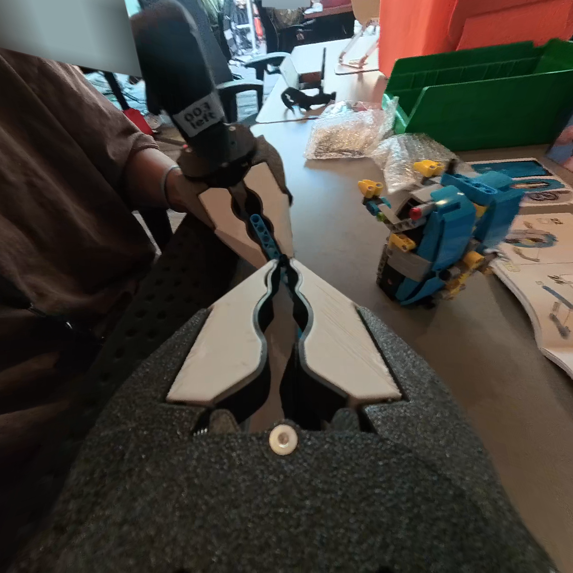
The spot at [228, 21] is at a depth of 327.7 cm.
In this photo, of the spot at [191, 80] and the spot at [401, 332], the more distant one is the spot at [401, 332].
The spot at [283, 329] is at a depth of 24.4 cm.
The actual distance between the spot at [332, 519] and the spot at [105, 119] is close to 45.6 cm.
